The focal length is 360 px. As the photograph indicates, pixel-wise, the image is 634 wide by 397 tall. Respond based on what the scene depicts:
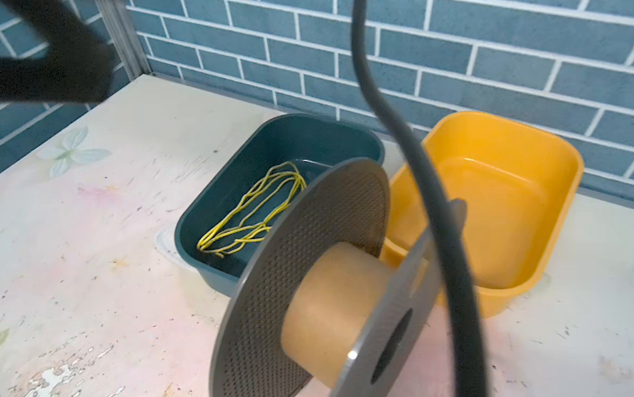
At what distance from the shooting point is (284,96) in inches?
26.00

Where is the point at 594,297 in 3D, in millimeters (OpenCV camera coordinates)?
(286, 96, 358)

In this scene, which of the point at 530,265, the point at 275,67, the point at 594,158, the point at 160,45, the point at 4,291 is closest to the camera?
the point at 530,265

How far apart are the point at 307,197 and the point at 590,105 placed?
1.358 feet

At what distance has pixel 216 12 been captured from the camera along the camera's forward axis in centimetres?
62.9

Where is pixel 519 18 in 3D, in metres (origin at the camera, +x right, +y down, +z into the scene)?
(0.222, -0.180, 0.425)

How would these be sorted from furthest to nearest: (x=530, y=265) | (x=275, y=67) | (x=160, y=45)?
1. (x=160, y=45)
2. (x=275, y=67)
3. (x=530, y=265)

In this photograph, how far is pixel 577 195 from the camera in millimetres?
456

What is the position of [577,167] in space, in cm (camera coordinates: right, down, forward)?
(28.3, -2.9, 39.8)

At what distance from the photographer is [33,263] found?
0.437 metres

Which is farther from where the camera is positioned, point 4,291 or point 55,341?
point 4,291

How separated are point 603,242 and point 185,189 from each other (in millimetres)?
518

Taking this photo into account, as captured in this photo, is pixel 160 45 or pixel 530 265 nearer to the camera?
pixel 530 265

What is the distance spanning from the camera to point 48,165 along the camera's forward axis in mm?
567

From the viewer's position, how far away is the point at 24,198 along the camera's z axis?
1.701 feet

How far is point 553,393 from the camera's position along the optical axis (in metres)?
0.297

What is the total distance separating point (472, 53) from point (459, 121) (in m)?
0.075

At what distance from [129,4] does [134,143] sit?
0.909ft

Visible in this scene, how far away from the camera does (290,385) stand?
0.277m

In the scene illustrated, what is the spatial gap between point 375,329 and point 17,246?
1.636ft

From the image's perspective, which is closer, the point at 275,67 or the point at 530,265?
the point at 530,265

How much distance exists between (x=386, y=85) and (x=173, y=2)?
0.384m

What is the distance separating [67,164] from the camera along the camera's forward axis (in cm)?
56.4
